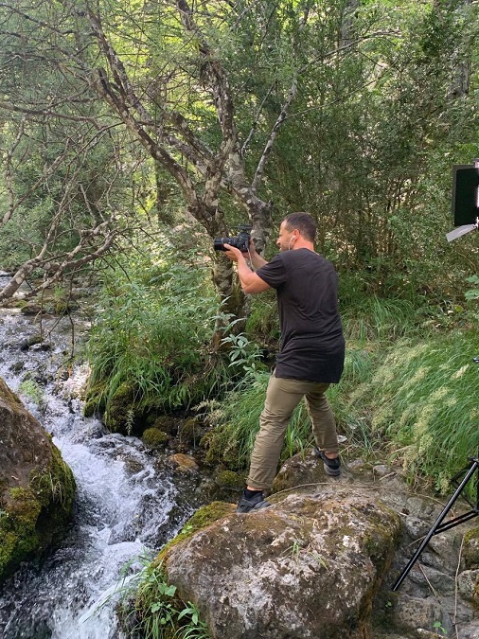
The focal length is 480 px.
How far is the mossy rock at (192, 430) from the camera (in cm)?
486.3
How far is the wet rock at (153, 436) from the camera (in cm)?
488.3
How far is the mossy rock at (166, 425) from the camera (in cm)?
503.5
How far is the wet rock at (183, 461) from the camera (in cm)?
448.8
